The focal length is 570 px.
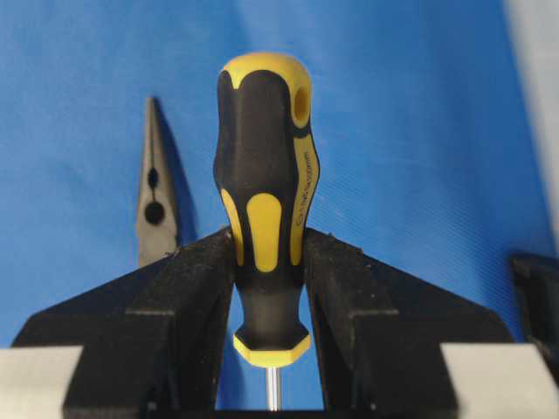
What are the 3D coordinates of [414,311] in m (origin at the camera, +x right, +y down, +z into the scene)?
(0.022, 0.015, 0.089)

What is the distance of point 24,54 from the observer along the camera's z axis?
0.787 ft

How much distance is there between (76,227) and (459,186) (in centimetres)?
16.2

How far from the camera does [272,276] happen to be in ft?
0.434

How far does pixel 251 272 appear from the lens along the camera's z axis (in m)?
0.133

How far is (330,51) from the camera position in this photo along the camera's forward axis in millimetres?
225

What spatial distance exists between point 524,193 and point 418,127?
4.9 centimetres

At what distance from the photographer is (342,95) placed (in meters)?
0.228

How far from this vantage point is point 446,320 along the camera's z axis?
8.4cm

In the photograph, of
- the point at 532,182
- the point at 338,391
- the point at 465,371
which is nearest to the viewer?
the point at 465,371

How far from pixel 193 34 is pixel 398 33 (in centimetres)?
8.2

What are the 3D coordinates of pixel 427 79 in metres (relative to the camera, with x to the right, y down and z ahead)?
(0.059, -0.054, 0.222)

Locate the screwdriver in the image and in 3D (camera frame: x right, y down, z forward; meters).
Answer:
(264,191), at (-0.003, -0.006, 0.122)

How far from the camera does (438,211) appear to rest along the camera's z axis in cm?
22.9

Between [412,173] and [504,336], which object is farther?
[412,173]

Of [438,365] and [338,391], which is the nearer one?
[438,365]

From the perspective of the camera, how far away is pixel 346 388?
112 mm

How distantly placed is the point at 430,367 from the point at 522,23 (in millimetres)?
185
